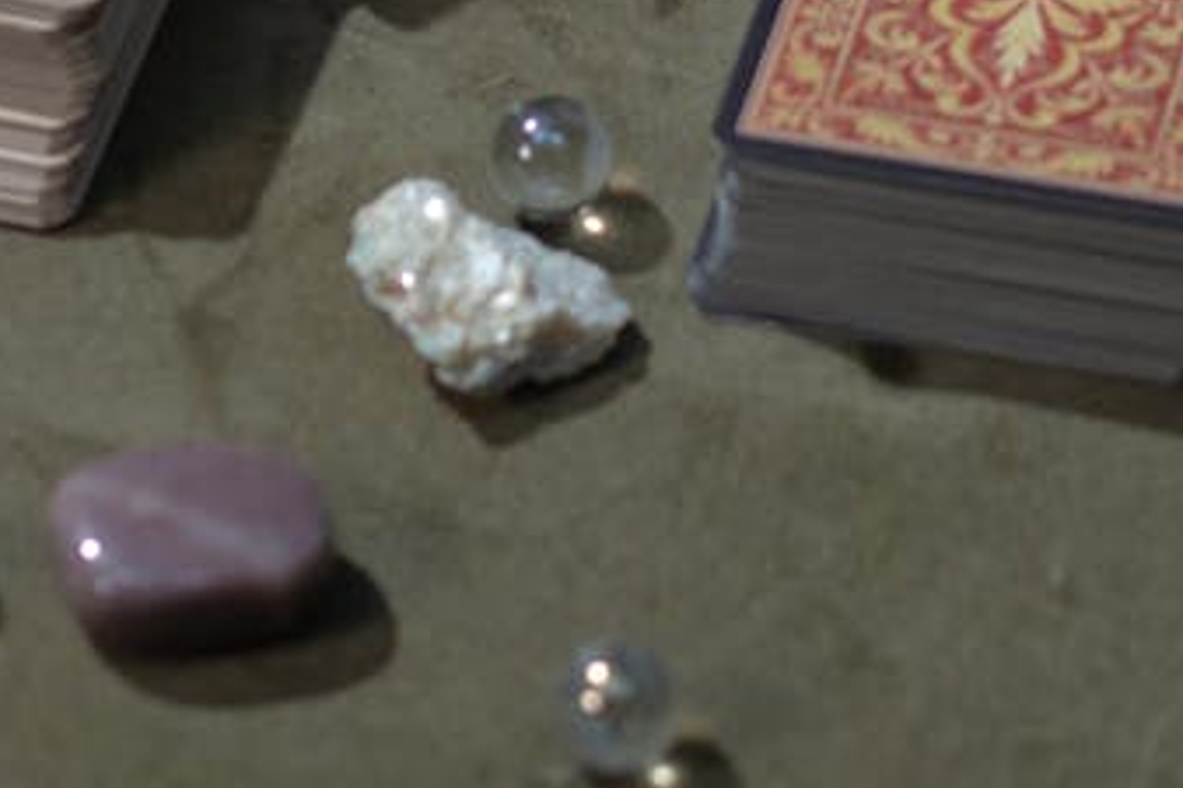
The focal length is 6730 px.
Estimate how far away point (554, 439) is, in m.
0.822
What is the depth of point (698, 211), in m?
0.847
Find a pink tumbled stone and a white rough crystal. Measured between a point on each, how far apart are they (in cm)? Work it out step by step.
Pink tumbled stone: pixel (190, 548), depth ~ 79.5 cm
White rough crystal: pixel (484, 288), depth ~ 82.3 cm
Difference in the image plane ~ 4.6 cm
Depth difference = 82.3 - 79.5 = 2.8 cm
Distance = sqrt(difference in the image plane**2 + depth difference**2) = sqrt(4.6**2 + 2.8**2) = 5.4 cm
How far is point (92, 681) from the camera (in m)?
0.799
